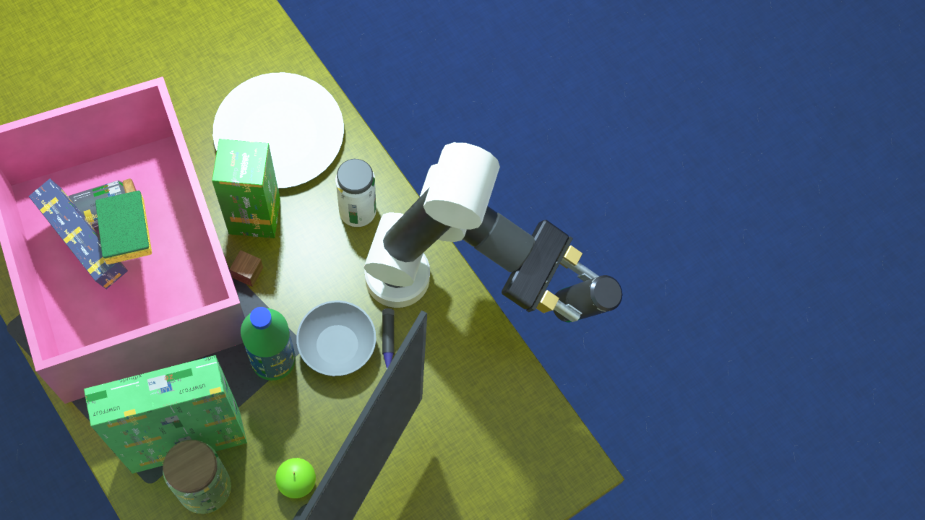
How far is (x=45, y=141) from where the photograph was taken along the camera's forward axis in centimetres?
202.8

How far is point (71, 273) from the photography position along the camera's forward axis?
80.93 inches

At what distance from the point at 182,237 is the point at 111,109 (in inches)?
9.18

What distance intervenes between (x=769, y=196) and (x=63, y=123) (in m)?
1.555

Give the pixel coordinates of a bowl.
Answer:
[336, 338]

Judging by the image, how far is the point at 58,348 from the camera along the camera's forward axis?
2008 mm

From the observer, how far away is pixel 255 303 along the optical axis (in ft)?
6.737

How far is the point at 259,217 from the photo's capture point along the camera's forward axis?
202.0 cm

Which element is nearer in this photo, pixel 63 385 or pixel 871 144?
pixel 63 385

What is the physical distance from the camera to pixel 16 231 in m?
2.001

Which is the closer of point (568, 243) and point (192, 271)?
point (568, 243)

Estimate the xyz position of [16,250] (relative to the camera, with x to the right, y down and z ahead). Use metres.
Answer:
(-0.669, -0.014, 1.928)

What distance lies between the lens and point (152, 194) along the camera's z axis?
211.3cm

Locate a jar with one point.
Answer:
(355, 192)

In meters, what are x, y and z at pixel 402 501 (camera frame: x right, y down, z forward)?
(-0.090, 0.366, 1.946)

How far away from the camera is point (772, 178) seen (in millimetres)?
2867

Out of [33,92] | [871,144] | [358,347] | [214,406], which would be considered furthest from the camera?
[871,144]

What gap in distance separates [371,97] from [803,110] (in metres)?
0.984

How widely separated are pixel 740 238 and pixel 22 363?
1.539 m
